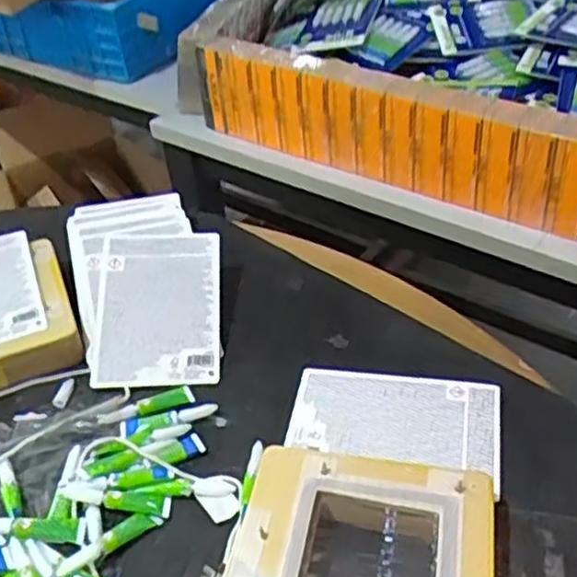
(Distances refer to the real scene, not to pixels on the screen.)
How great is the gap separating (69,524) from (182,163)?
2.115 ft

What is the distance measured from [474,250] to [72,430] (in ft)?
1.524

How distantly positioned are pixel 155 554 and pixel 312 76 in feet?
1.828

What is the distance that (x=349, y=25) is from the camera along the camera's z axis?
110.7 centimetres

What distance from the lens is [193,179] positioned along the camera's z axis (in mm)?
1081

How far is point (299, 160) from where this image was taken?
37.02 inches

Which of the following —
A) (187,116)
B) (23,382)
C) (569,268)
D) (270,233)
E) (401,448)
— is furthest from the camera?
(187,116)

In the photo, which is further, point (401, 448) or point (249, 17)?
point (249, 17)

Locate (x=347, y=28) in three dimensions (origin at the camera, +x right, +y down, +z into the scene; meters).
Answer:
(0.087, -0.384, 1.095)

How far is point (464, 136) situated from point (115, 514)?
514mm

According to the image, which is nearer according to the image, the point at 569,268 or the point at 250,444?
the point at 250,444

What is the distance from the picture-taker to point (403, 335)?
0.703 m

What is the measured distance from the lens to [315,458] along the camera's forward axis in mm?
539

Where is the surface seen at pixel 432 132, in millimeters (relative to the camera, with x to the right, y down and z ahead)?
(156, -169, 796)

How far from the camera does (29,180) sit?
5.701 feet

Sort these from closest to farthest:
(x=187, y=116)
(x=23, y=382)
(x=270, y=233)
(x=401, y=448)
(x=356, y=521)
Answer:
(x=356, y=521)
(x=401, y=448)
(x=23, y=382)
(x=270, y=233)
(x=187, y=116)

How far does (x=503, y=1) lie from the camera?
1.048 metres

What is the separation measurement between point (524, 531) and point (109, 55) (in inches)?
36.42

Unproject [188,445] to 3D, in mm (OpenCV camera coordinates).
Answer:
(-82, 128, 599)

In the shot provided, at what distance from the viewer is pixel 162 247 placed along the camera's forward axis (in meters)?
0.738

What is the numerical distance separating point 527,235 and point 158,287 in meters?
0.389

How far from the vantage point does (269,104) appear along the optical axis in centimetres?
92.6

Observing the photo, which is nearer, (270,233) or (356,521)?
(356,521)
